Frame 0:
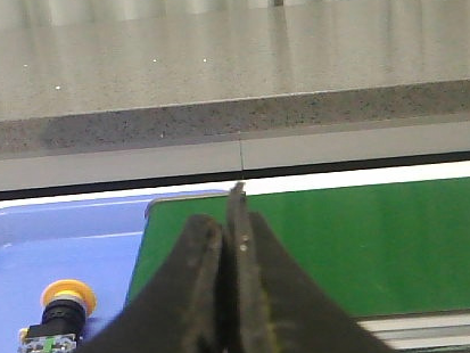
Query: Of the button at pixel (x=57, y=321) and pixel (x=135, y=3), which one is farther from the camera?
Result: pixel (x=135, y=3)
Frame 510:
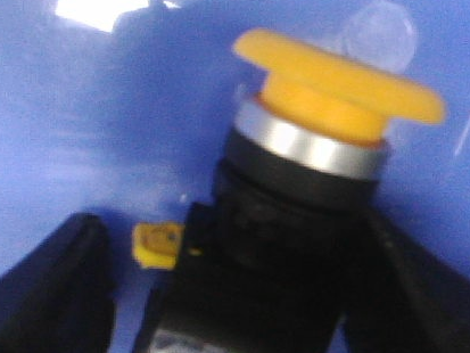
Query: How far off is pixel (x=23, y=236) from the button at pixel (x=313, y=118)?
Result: 2.9 inches
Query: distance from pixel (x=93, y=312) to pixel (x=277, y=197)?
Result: 1.8 inches
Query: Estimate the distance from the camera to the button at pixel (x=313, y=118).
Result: 3.8 inches
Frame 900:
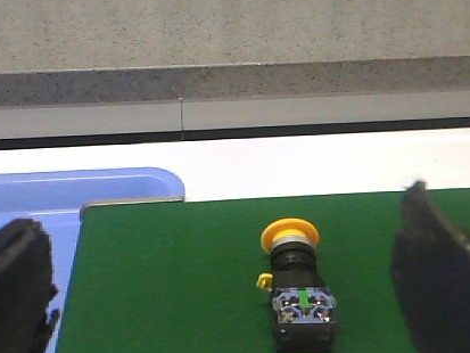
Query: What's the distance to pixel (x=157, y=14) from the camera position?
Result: 25.9 inches
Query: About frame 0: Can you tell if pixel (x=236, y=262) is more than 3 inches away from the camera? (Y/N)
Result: Y
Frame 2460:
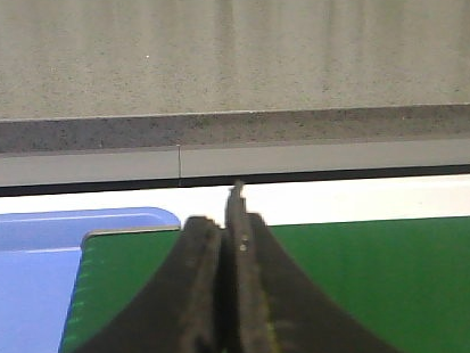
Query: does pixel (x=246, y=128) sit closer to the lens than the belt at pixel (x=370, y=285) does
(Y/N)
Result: N
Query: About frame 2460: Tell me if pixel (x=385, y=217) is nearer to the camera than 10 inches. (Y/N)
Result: N
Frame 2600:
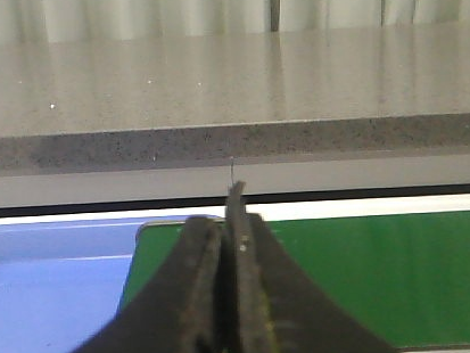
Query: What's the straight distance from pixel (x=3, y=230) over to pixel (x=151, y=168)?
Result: 6.5 inches
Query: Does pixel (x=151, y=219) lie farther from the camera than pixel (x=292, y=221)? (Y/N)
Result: Y
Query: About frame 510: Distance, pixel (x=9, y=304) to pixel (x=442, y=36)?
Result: 3.9 inches
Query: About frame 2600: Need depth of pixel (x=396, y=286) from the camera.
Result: 14.3 inches
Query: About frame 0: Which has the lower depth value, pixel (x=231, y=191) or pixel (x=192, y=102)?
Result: pixel (x=231, y=191)
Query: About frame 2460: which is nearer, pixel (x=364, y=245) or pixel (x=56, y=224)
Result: pixel (x=364, y=245)
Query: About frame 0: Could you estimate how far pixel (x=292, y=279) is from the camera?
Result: 3.5 inches
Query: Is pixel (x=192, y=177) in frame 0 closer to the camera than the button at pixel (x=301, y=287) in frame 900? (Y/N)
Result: N
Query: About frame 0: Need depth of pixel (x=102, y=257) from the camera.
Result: 19.9 inches
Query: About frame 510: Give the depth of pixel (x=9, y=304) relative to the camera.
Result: 3.4 inches
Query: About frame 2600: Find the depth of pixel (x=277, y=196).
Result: 25.2 inches
